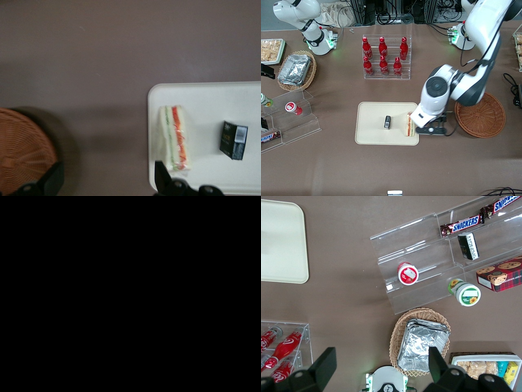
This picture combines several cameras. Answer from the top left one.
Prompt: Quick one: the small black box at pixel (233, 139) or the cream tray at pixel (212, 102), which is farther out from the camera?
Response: cream tray

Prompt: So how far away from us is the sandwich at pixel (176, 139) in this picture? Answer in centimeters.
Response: 35.5

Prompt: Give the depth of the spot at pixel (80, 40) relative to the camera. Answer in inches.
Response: 15.6

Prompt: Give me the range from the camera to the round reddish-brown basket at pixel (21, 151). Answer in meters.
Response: 0.401

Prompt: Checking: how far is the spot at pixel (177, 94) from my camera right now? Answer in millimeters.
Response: 383

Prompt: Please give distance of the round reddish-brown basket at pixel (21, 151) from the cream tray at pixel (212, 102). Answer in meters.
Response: 0.492

